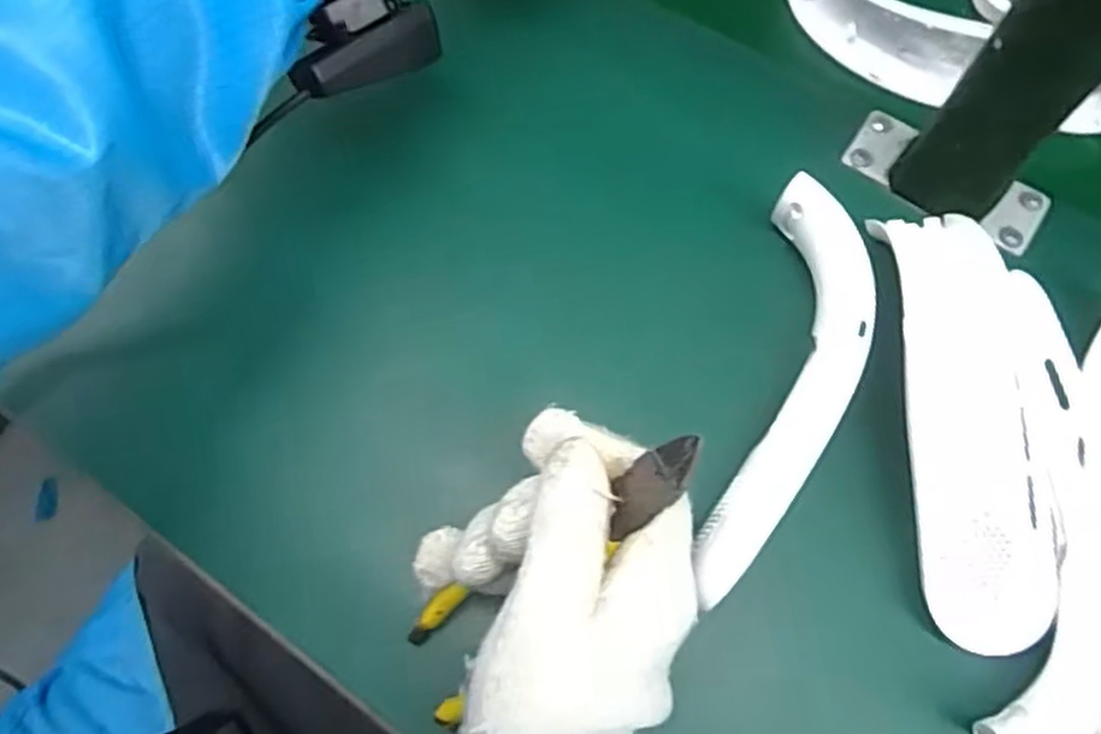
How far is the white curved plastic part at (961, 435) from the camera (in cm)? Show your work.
Opposite edges: (941, 218), (1003, 658)
Real size ≈ 19.8 cm
Size in the image = √((1003 - 941)² + (658 - 218)²) = 444 px
Focal length ≈ 810 px
Depth = focal length · real size / size in the image = 810 · 19.8 / 444 = 36.1 cm
